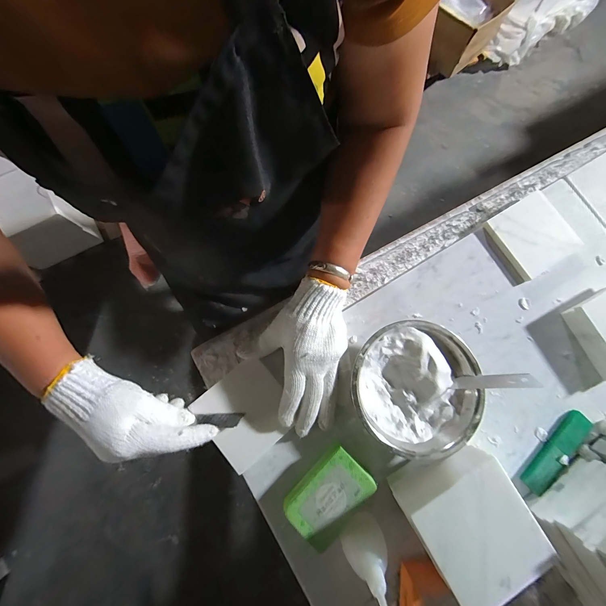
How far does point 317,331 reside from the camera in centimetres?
31.2

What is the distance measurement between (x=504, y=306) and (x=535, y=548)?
0.264 meters

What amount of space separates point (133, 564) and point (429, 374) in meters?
1.355

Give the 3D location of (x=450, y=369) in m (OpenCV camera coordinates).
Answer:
(0.178, 0.081, 0.332)

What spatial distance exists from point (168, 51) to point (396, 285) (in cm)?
33.3

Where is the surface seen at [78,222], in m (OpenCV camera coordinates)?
(-0.787, -0.283, 0.962)

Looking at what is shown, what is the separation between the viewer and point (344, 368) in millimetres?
333

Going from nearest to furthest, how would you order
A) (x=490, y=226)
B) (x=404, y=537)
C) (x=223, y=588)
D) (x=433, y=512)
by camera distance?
(x=433, y=512) < (x=404, y=537) < (x=490, y=226) < (x=223, y=588)

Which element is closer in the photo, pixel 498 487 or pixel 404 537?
pixel 498 487

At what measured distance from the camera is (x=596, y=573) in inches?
10.60

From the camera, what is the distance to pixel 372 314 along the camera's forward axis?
0.372 m

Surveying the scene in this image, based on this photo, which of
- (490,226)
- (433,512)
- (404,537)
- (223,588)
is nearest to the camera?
(433,512)

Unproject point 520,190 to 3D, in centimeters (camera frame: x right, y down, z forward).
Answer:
(33.8, -17.5, 42.7)

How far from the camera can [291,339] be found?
31.2 cm

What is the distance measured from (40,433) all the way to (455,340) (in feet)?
5.354

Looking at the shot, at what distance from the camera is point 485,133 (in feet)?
4.429

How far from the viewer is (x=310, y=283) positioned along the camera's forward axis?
318 millimetres

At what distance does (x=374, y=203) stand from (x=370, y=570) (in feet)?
1.201

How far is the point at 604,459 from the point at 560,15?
1.966 m

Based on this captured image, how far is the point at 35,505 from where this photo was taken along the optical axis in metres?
1.061

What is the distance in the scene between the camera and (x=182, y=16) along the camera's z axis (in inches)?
5.66

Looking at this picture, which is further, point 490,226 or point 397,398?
point 490,226

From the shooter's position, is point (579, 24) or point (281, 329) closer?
point (281, 329)
